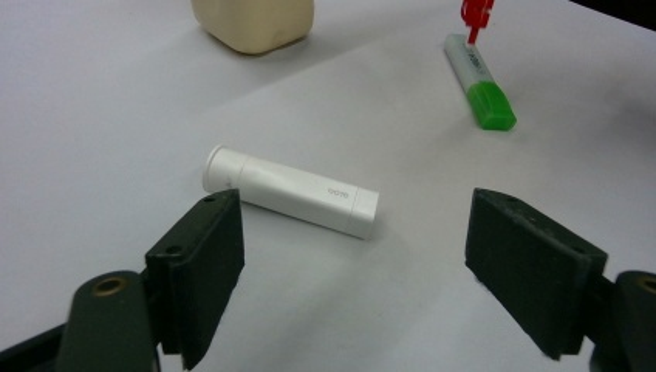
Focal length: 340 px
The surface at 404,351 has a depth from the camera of 14.4 cm.
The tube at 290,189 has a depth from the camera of 16.9 cm.
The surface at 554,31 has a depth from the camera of 37.1 cm.
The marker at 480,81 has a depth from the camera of 26.2 cm.
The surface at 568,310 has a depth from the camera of 6.8 cm.
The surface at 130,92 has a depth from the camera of 23.5 cm.
